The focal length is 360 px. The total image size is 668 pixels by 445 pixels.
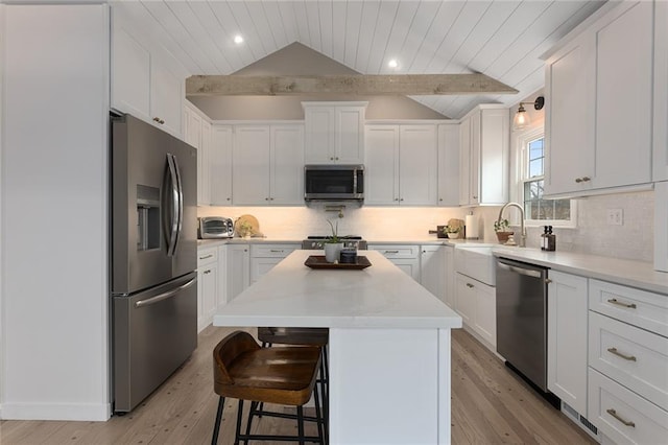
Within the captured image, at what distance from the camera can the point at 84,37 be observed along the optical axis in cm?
213

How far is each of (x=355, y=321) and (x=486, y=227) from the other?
13.2ft

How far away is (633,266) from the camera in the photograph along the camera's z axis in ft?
6.62

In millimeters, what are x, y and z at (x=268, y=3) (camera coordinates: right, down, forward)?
(-684, -2294, 3820)

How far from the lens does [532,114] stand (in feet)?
12.0

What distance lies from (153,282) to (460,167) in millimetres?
3840

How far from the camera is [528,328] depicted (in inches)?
97.8

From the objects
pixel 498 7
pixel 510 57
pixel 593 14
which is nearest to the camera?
pixel 593 14

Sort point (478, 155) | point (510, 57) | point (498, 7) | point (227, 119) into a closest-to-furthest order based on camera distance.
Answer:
point (498, 7)
point (510, 57)
point (478, 155)
point (227, 119)

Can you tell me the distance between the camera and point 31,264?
2.12 meters

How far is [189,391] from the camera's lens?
250 cm

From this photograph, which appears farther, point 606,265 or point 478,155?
point 478,155

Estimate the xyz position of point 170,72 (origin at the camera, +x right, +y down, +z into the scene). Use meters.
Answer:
(-1.31, -1.20, 2.92)

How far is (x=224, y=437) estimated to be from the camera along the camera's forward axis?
1954mm

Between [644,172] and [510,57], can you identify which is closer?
[644,172]

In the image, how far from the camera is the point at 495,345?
3.07 metres

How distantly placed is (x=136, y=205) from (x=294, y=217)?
300cm

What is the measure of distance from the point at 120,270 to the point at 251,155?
2.99 m

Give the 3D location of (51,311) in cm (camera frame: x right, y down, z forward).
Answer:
(-164, 52, 212)

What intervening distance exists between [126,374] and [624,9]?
350 centimetres

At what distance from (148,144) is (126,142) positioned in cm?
20

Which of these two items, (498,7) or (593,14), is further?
(498,7)

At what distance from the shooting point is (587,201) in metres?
2.81
